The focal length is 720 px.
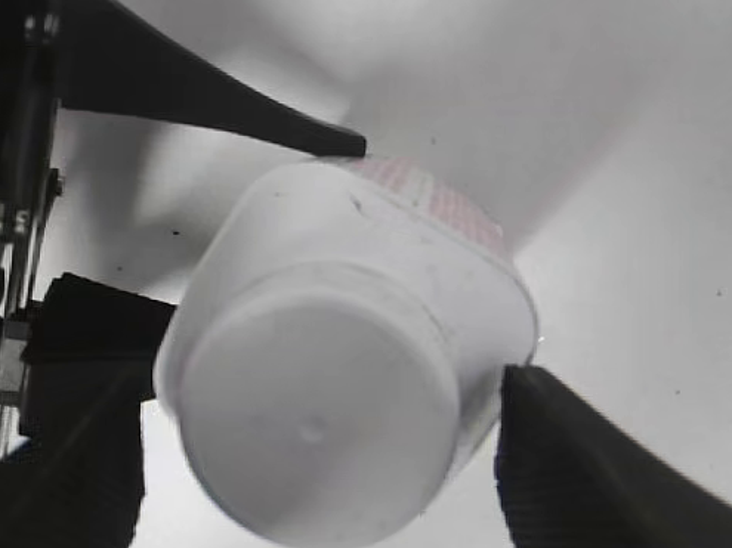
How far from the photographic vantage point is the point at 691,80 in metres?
0.19

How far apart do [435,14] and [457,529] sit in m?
0.15

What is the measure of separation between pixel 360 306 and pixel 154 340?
0.09 meters

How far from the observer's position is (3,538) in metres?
0.07

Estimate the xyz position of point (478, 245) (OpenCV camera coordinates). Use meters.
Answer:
(0.018, -0.004, 0.115)

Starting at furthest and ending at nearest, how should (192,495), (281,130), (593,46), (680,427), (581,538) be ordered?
1. (192,495)
2. (680,427)
3. (593,46)
4. (281,130)
5. (581,538)

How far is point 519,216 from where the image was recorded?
20.4 cm

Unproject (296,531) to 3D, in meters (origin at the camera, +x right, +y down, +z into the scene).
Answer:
(-0.009, 0.034, 0.096)

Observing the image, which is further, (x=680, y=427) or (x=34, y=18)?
(x=680, y=427)

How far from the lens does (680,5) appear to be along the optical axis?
184 millimetres

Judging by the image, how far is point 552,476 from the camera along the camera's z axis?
0.10 m

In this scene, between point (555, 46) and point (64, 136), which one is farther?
point (64, 136)

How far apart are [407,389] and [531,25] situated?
0.13m

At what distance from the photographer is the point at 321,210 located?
4.43 inches

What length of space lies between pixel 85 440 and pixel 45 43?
8.5cm

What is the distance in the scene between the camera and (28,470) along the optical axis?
0.278 ft

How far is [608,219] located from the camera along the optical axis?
0.20m

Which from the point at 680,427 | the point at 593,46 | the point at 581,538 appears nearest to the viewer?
the point at 581,538

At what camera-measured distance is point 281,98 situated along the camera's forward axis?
20.4 centimetres

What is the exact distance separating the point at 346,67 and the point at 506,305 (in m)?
0.11

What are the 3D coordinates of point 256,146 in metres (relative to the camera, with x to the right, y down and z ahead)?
(-0.032, -0.037, 0.208)

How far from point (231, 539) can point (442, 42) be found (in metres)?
0.17

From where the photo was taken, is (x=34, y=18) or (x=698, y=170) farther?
(x=698, y=170)
